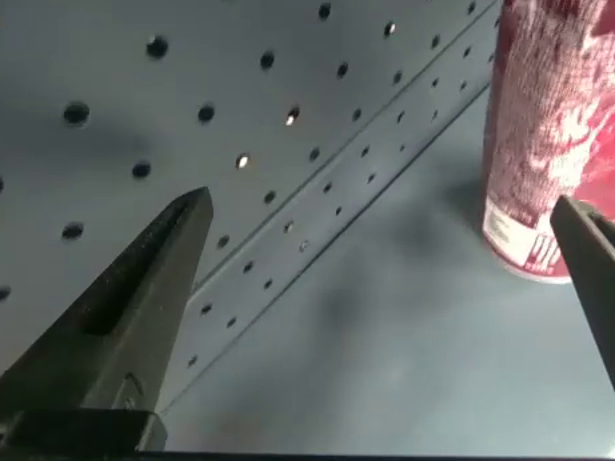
<question>whats closer to the camera point (80, 328) or point (439, 341)</question>
<answer>point (80, 328)</answer>
<question>Compute the depth of point (350, 281) in camera coordinates. (in cm)</question>
<answer>21.1</answer>
<question>does point (184, 219) exceed 26 cm in distance from the camera</question>
<answer>Nope.</answer>
<question>In this picture, how far from the camera is point (407, 132) (cm)?</question>
<answer>20.8</answer>
<question>Point (84, 53) and point (378, 168): which of them is farther from the lens?</question>
<answer>point (378, 168)</answer>
<question>If you stretched a string from point (80, 328) straight to point (439, 341), how long would it be (cm)?</question>
<answer>15.2</answer>
<question>In three-dimensional space, how far apart are point (378, 168) and point (184, 219) (cm)?</question>
<answer>12.3</answer>
